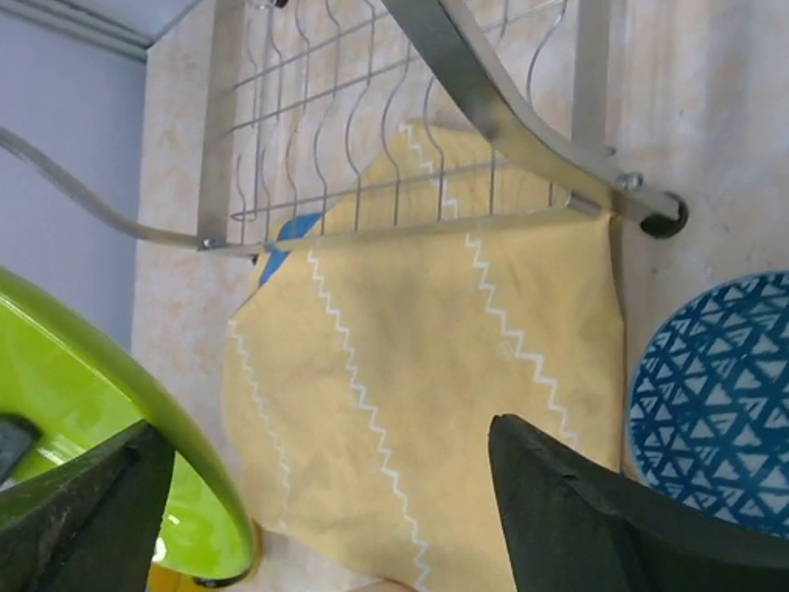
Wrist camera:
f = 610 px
Prompt: What's the fingertip-to-target distance if the target is the yellow cloth @ column 376, row 356?
Response: 12 inches

Prompt: How much lateral travel brings the tool tip in line with the blue patterned bowl @ column 740, row 393?
Response: Right by 7 inches

